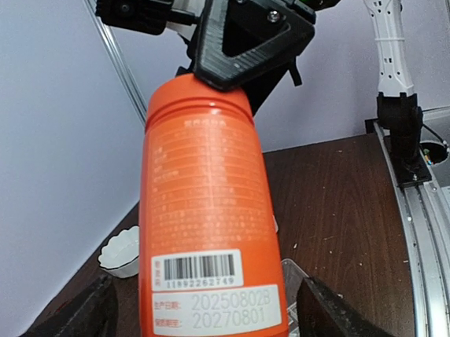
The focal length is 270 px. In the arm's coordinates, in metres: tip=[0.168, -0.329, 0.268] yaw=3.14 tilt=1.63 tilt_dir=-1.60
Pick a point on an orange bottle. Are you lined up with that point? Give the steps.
Orange bottle: pixel (211, 281)
Spot straight below the gripper: (208, 293)
Gap right in the image ≈ 0.011 m
Gap up in the image ≈ -0.016 m, after correcting for the viewing angle (in raw pixels, the point is above the landing spot)
Image right, in the arm's axes = (cos(yaw), sin(yaw)) = (cos(3.14), sin(3.14)) = (-1.000, 0.002)
Image up, in the arm's axes = (-sin(yaw), cos(yaw)) = (-0.002, -1.000)
Move = gap right × image right + gap up × image up = 0.011 × (-1.000, 0.002) + (-0.016) × (-0.002, -1.000) = (-0.011, 0.016) m
Target = tip + move = (0.168, -0.329) + (-0.011, 0.016) = (0.157, -0.313) m
Length of the move = √((-0.011)² + 0.016²) = 0.019 m
Lined up (within 0.02 m)? 0.019 < 0.02, so yes
